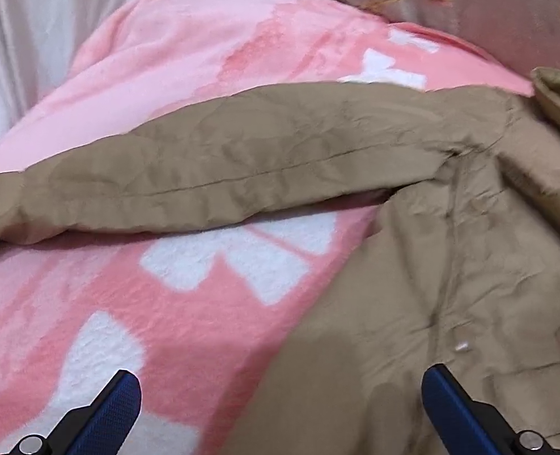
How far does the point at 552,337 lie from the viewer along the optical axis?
12.7 centimetres

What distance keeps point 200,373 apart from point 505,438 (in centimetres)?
12.3

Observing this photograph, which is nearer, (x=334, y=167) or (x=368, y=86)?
(x=334, y=167)

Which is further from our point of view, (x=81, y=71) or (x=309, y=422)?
(x=81, y=71)

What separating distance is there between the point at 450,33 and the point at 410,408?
1.948 feet

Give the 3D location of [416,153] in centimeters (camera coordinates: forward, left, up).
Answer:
(21.8, -9.1, 5.1)

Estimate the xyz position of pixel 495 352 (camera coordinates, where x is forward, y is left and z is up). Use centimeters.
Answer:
(12.5, -9.5, -5.2)

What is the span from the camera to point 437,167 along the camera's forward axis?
0.212 metres

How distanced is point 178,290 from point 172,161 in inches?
3.82

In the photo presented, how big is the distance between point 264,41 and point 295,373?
15.08 inches

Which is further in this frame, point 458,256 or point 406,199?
point 406,199

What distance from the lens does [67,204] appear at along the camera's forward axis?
0.182m

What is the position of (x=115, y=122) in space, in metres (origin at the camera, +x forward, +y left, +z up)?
(0.302, 0.157, 0.105)

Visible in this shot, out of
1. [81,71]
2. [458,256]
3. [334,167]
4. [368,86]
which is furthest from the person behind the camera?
[81,71]

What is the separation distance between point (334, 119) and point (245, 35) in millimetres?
214

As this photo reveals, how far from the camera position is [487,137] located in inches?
9.63

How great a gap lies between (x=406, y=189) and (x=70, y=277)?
20.8 centimetres

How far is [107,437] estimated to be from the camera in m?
0.076

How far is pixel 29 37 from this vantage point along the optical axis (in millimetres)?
319

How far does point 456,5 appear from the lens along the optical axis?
42.4 cm

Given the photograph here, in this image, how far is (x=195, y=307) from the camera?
0.165m

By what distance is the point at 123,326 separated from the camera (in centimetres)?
15.6

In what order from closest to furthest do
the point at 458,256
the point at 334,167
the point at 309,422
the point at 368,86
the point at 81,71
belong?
the point at 309,422
the point at 458,256
the point at 334,167
the point at 368,86
the point at 81,71
